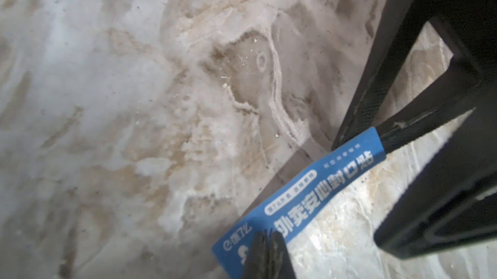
The displacement from the fingertips to the blue label near (306, 203) in the end-effector frame is 0.6 in right, 0.4 in up and 0.4 in forward.
